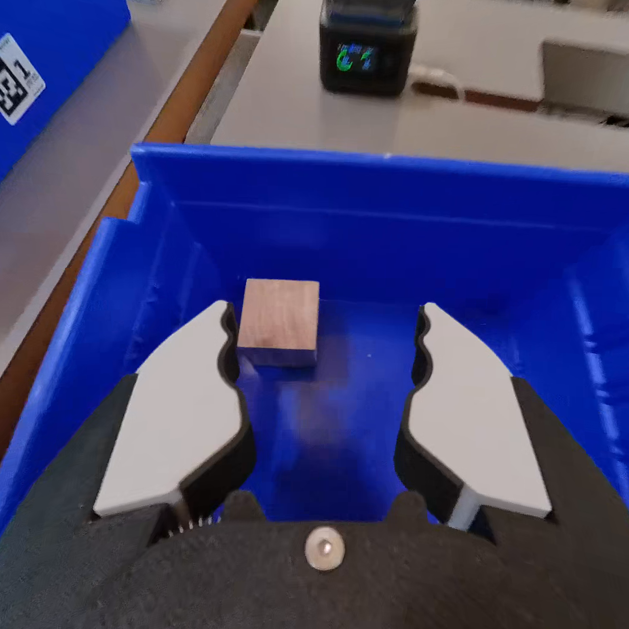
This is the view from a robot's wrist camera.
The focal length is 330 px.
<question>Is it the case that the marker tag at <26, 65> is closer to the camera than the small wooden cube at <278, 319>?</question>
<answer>nope</answer>
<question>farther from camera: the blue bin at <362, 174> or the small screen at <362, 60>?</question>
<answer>the small screen</answer>
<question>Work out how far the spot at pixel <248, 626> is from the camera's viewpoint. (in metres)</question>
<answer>0.041 metres</answer>
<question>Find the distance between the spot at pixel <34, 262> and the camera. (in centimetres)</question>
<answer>19.8 centimetres</answer>
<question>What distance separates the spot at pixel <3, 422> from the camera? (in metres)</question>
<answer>0.173 metres</answer>
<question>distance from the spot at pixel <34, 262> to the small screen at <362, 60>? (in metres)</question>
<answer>0.275 metres</answer>
